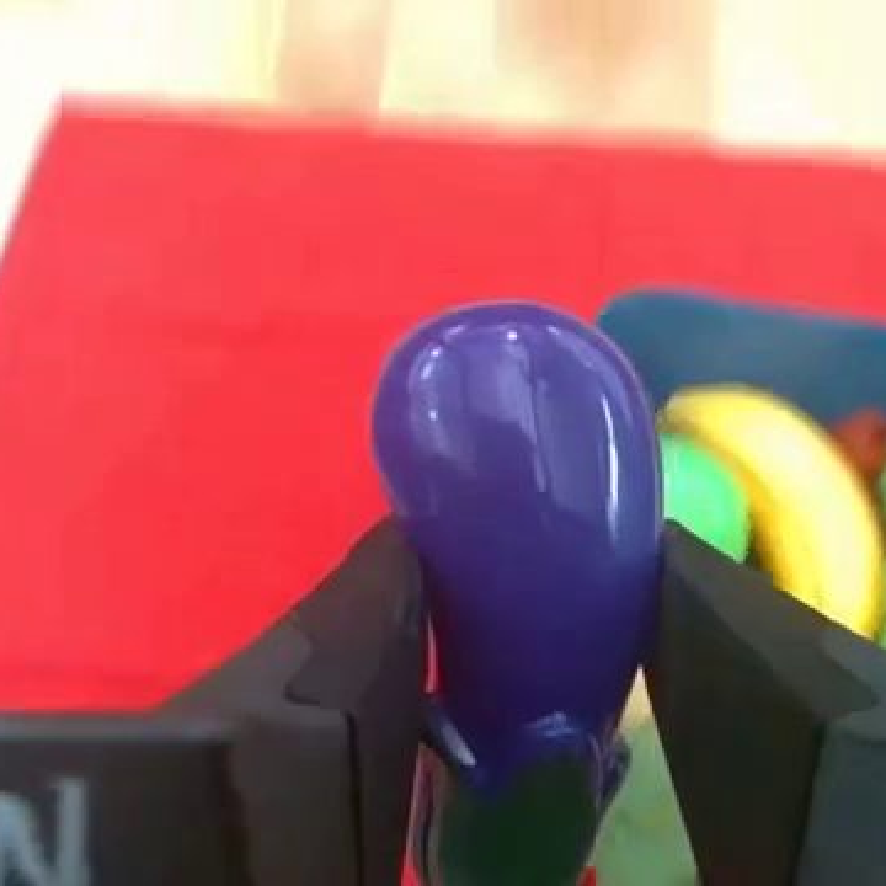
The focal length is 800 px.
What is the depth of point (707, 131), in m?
0.317
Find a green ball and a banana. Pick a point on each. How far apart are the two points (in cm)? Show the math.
Green ball: pixel (707, 503), depth ≈ 21.0 cm
Banana: pixel (815, 518), depth ≈ 22.2 cm
Gap in the image plane ≈ 3.5 cm
Depth gap = 22.2 - 21.0 = 1.2 cm
Distance = √(gap in the image plane² + depth gap²) = √(3.5² + 1.2²) = 3.7 cm
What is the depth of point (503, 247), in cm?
29.4
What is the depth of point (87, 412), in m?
0.272
